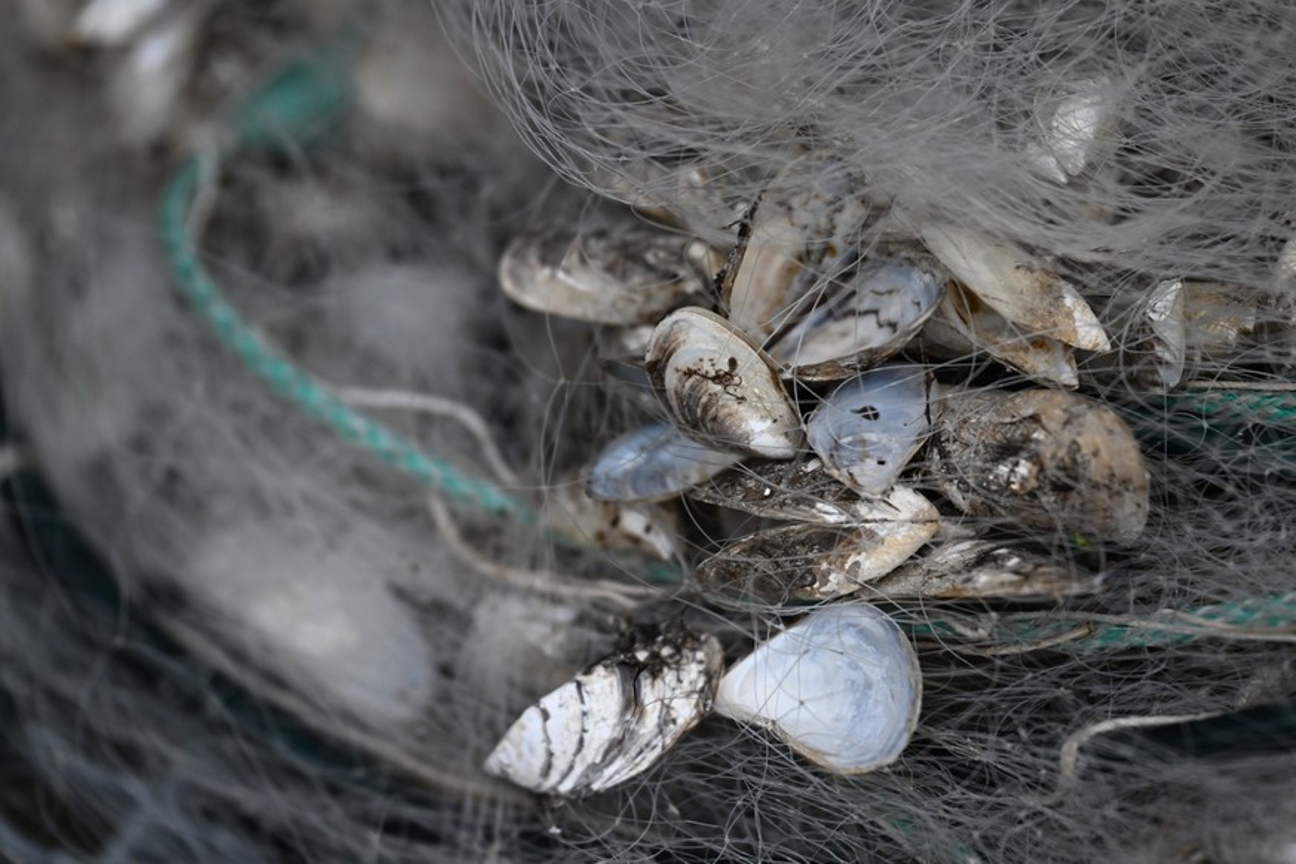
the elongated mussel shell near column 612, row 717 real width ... 12 mm
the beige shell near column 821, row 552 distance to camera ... 162 mm
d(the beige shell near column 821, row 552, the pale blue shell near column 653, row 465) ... 23 mm
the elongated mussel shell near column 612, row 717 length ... 26 mm
